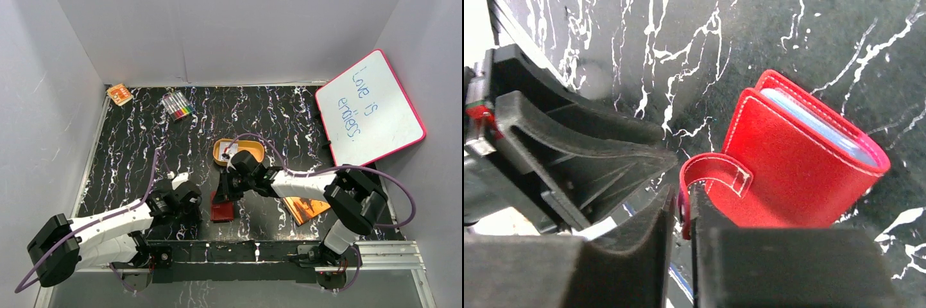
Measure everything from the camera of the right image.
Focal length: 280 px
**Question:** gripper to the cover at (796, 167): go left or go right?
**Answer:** Right

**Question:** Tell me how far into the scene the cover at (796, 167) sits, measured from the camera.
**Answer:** 13.3 cm

